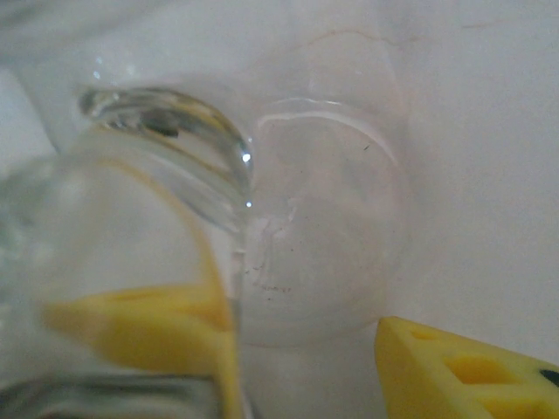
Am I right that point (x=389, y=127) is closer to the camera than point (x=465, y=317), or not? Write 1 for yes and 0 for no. 0
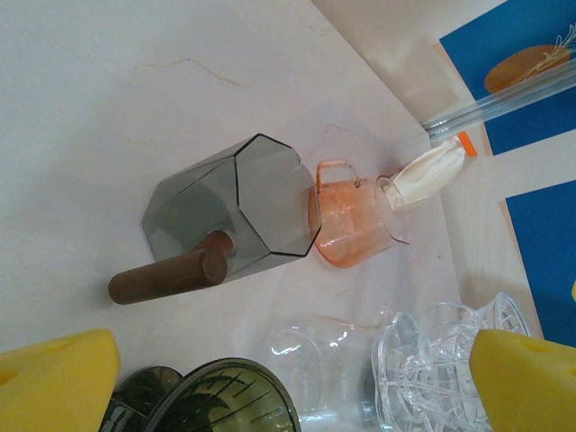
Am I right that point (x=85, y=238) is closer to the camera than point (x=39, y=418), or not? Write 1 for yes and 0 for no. 0
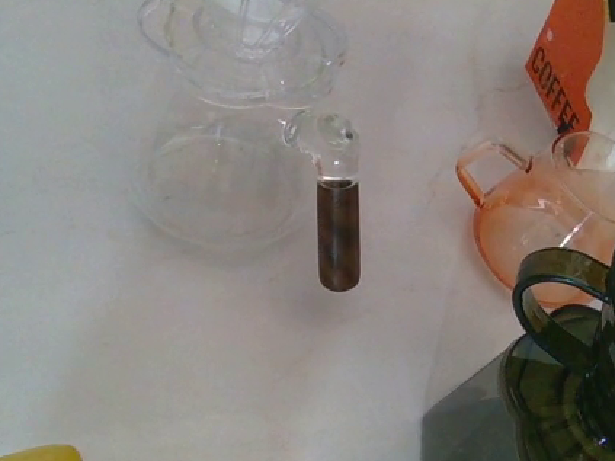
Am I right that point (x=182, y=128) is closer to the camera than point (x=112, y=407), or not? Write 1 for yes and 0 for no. 0
